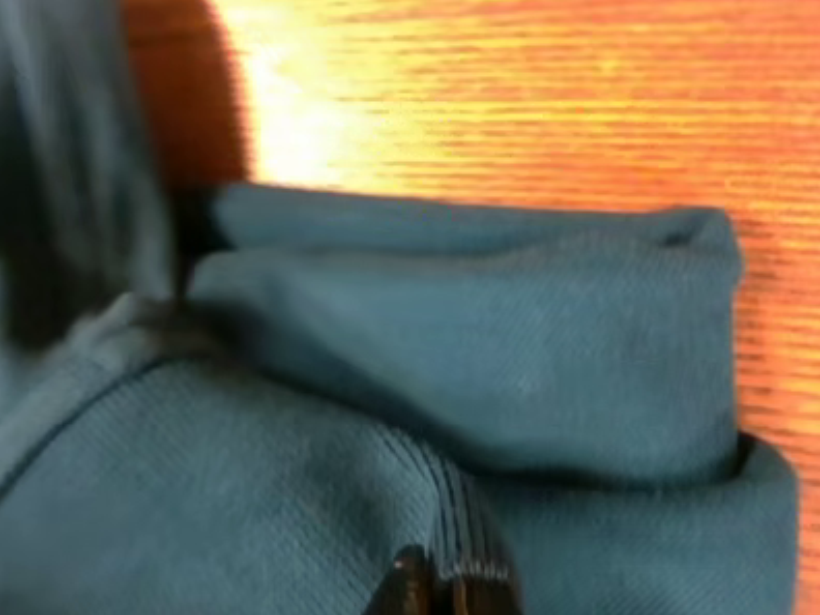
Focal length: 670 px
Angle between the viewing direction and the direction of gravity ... 21°
